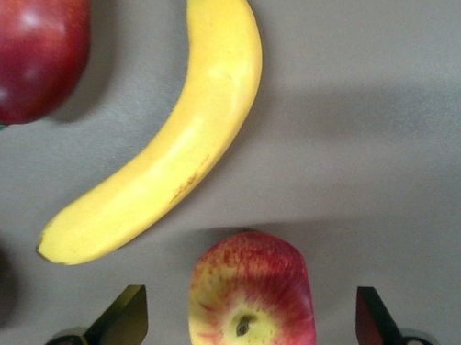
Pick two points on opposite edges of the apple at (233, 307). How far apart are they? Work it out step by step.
True size ~ 5.9 cm
Edges: (188, 307), (313, 307)
Apparent size = 313 - 188 = 125 px
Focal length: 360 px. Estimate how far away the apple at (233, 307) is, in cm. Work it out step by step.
Depth = focal length * true size / apparent size = 360 * 5.9 / 125 = 17.0 cm
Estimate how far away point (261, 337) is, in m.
0.165
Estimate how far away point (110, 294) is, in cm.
23.0
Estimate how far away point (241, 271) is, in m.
0.168
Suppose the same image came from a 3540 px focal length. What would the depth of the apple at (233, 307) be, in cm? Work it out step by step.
Depth = focal length * true size / apparent size = 3540 * 5.9 / 125 = 167.1 cm
